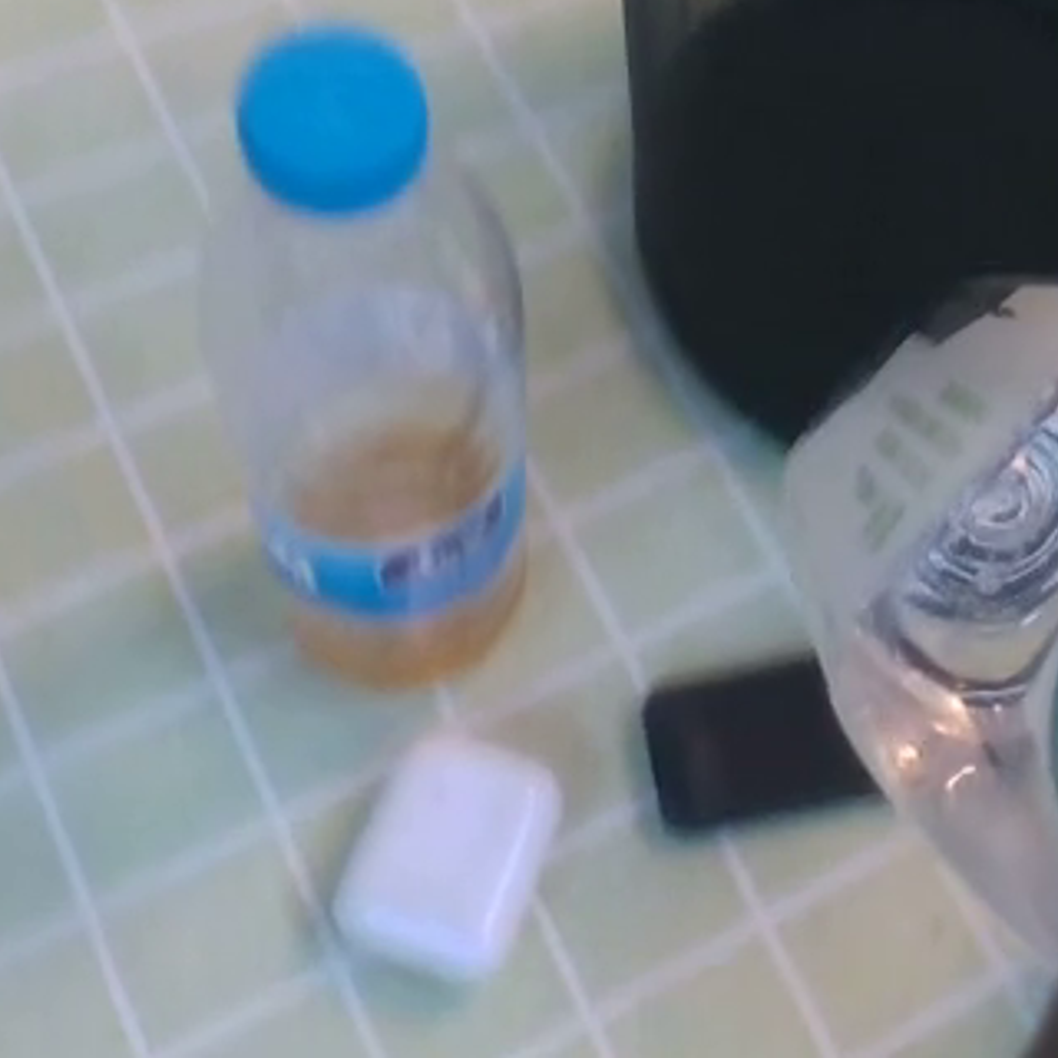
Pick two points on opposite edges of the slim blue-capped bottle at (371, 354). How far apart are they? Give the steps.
Real size ≈ 6.2 cm
Opposite edges: (210, 362), (524, 347)
Size in pixels = √((524 − 210)² + (362 − 347)²) = 314 px
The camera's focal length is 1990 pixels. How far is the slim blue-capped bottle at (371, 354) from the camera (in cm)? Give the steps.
Distance from the camera = focal length × real size ÷ size in pixels = 1990 × 6.2 ÷ 314 = 39.3 cm
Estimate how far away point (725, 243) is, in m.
0.502
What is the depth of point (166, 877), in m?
0.496
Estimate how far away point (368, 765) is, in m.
0.513
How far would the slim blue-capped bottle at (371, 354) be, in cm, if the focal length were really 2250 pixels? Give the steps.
Distance from the camera = focal length × real size ÷ size in pixels = 2250 × 6.2 ÷ 314 = 44.4 cm
